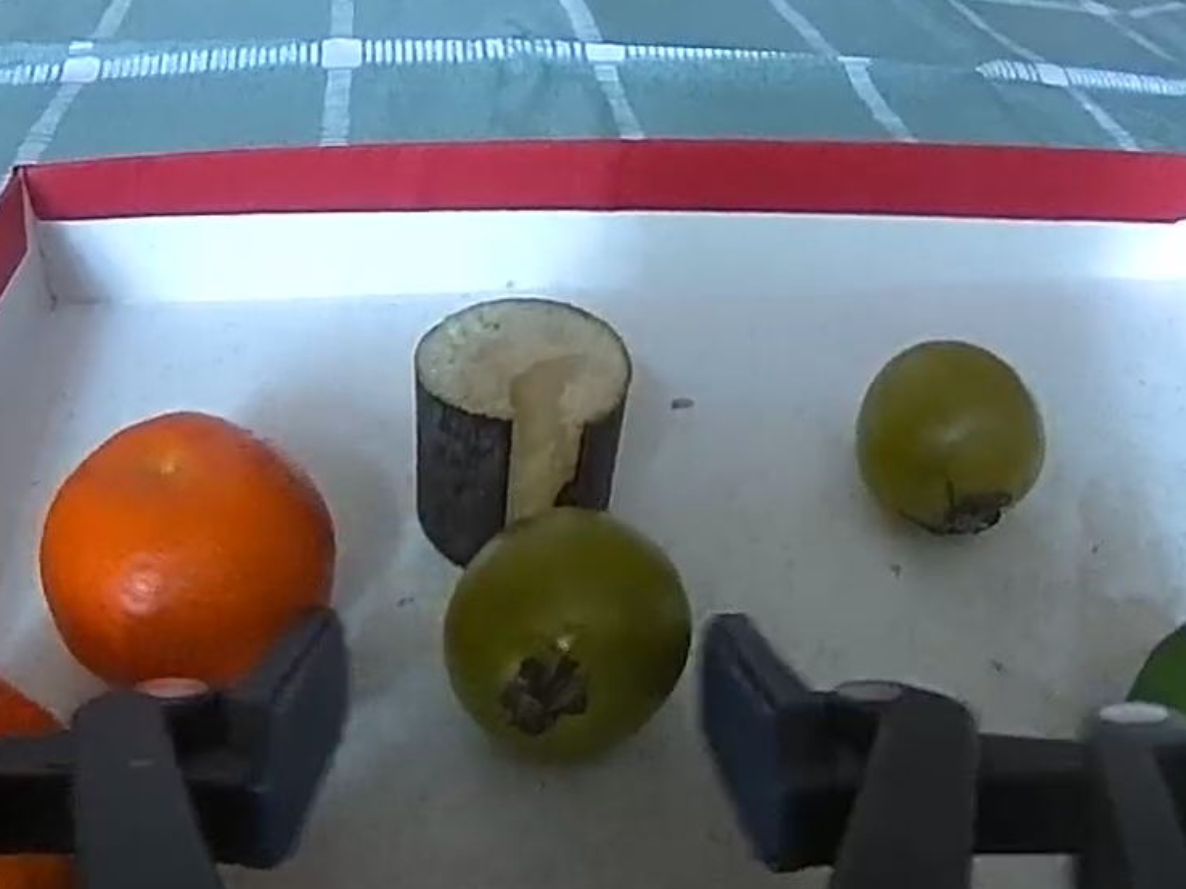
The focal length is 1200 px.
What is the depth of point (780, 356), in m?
0.251
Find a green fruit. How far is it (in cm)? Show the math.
Position in the image: (571, 616)
Edge pixels: (476, 723), (654, 545)
Size in pixels = √((654 - 476)² + (723 - 545)²) = 252 px
Real size ≈ 3.1 cm
Depth = focal length × real size / size in pixels = 1200 × 3.1 / 252 = 14.8 cm
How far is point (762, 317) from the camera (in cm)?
26.1
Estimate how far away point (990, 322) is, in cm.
26.5
